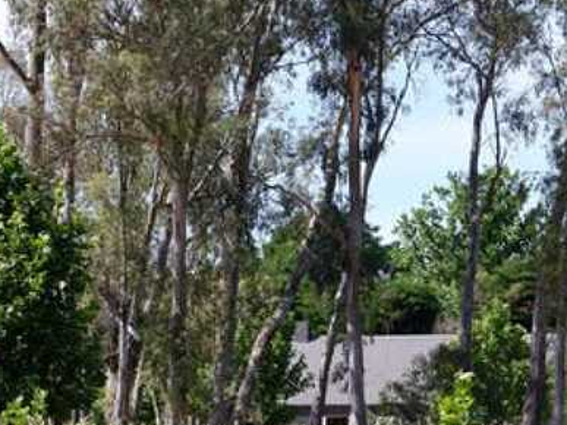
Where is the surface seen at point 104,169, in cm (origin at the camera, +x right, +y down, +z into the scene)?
(-537, -130, 5804)

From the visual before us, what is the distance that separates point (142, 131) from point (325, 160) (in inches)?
328

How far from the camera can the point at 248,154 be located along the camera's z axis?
180ft

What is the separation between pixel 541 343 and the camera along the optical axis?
5617 centimetres

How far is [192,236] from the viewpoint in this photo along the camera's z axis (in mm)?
56355

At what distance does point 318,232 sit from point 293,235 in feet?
8.10

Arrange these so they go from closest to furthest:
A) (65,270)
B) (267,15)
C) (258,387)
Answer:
(65,270), (267,15), (258,387)

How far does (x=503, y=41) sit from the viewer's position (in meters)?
53.5

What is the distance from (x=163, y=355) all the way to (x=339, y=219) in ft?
22.7

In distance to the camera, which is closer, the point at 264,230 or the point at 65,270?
the point at 65,270

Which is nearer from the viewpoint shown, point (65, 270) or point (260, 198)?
point (65, 270)

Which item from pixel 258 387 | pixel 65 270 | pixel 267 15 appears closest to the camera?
pixel 65 270

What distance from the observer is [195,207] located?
55.3 meters

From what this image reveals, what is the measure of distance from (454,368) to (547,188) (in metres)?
6.54

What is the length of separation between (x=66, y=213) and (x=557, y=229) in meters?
15.6

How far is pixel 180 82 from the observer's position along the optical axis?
47304 mm

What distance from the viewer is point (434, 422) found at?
155ft

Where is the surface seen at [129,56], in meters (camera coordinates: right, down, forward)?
(-3.69, -3.74, 46.46)

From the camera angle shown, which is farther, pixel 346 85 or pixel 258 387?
pixel 258 387

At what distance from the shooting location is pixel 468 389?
82.8 feet

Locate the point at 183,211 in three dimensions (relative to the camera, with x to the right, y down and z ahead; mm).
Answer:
(-2620, -19, 50788)

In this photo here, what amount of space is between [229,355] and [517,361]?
2239 centimetres

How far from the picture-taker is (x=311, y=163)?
56.7 metres
